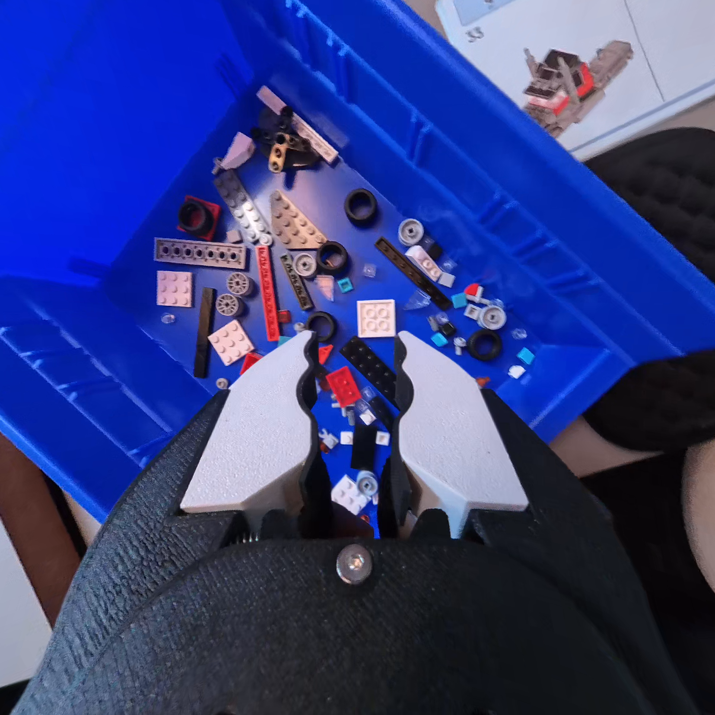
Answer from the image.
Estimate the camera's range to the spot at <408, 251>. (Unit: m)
Depth: 0.192 meters.
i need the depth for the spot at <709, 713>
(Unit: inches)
Maybe 10.7 inches.
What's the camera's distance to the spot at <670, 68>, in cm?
It's about 17.9 centimeters away.
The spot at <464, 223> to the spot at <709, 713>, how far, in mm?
487 millimeters or so.
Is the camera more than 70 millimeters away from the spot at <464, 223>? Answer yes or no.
Yes.
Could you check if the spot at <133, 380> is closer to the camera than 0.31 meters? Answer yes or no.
Yes.
